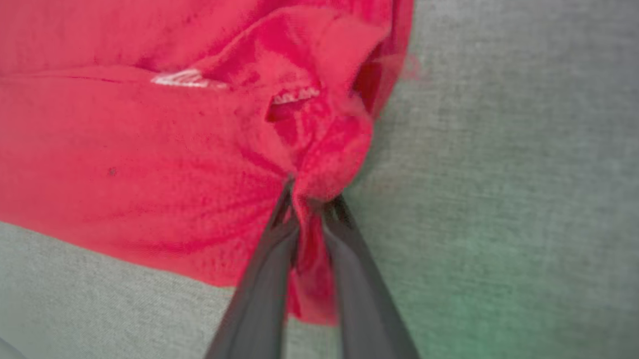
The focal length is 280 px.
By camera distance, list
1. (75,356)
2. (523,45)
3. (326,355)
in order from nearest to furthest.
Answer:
(523,45), (326,355), (75,356)

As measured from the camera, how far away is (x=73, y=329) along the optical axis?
0.142 meters

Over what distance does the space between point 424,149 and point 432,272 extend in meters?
0.035

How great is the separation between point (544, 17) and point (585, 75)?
0.017 metres

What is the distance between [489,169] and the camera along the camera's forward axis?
7.3 centimetres

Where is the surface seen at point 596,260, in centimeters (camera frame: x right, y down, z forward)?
(7.0, 2.1, 7.0)

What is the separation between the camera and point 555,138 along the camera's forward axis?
6.8cm

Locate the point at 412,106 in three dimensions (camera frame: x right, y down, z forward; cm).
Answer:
(2.6, -2.1, 7.8)

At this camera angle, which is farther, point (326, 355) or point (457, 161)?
point (326, 355)

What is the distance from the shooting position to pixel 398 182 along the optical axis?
0.081m

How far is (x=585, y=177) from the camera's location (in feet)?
0.222

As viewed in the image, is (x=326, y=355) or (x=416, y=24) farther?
(x=326, y=355)

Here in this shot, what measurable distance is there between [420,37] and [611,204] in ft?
0.210

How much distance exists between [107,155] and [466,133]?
144mm

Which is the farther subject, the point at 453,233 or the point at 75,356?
the point at 75,356

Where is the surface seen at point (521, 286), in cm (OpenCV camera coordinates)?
(5.4, 2.9, 7.5)

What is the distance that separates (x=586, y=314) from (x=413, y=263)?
1.79 inches

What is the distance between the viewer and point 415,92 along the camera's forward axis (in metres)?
0.077

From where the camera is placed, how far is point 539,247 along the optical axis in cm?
7.3

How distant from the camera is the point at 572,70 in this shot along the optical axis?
6.5 cm

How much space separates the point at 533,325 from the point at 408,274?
0.115 feet

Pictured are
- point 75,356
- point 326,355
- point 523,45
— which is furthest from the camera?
point 75,356

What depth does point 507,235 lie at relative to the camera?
74 mm
